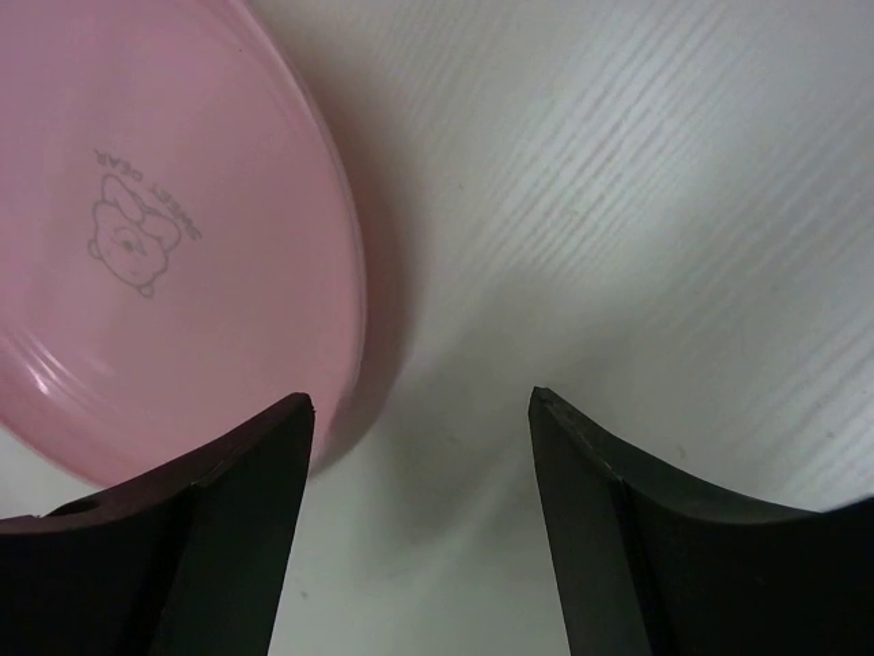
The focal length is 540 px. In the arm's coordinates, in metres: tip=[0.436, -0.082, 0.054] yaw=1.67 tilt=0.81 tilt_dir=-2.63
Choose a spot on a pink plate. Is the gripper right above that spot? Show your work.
Pink plate: pixel (183, 272)
Going straight down, the gripper lands at: (454, 381)
Gap right in the image ≈ -0.106 m
Gap up in the image ≈ 0.036 m
Image right, in the arm's axes = (cos(yaw), sin(yaw)) = (cos(1.67), sin(1.67)) = (-0.099, 0.995)
Image up, in the arm's axes = (-sin(yaw), cos(yaw)) = (-0.995, -0.099)
Move = gap right * image right + gap up * image up = -0.106 * (-0.099, 0.995) + 0.036 * (-0.995, -0.099) = (-0.025, -0.109) m
New position = tip + move = (0.436, -0.082) + (-0.025, -0.109) = (0.411, -0.191) m
Length of the move = sqrt((-0.025)^2 + (-0.109)^2) = 0.112 m
Lined up (within 0.02 m)? 0.112 >= 0.02, so no
